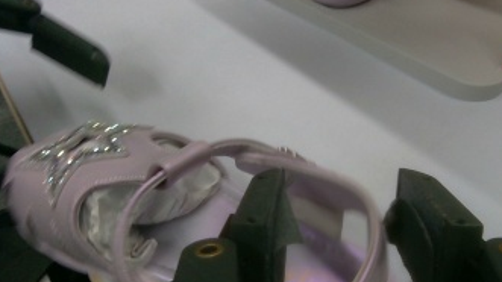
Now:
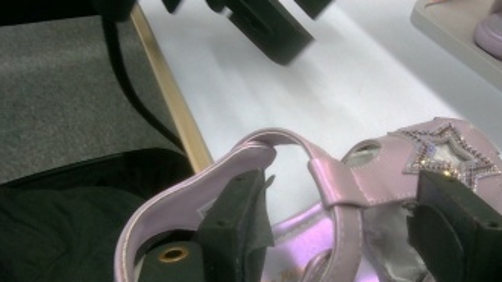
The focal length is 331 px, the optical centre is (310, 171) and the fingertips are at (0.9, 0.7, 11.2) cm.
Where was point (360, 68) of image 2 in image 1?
[203, 49]
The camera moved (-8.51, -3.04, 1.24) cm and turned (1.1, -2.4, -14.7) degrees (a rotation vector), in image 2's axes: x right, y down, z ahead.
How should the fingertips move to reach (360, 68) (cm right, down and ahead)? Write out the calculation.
In image 1: (203, 49)
Lens distortion: small
Without the rotation = (203, 49) rotated by (-1.1, 2.4, 14.7) degrees = (252, 36)
Parallax in x = 252 - 360 = -108 px
Pixels from centre = 252 - 310 = -58 px
Depth = (focal length · move right - pixels from centre · move ahead) / parallax = (331 · (-8.51) - (-58) · 1.24) / (-108) = (-2816.81 - (-71.92)) / (-108) = -2744.89 / (-108) = 25.4 cm
Right of the camera = (x - centre x) · depth / focal length = (360 - 310) · 25.4 / 331 = 3.8 cm
Down from the camera = (y - centre y) · depth / focal length = (68 - 171) · 25.4 / 331 = -7.9 cm
From the fingertips = (right, down, depth) - fingertips = (3.8, -7.9, 25.4) - (0.9, 0.7, 11.2) = (2.9, -8.6, 14.2) cm
Is that point where the fingertips would close? no
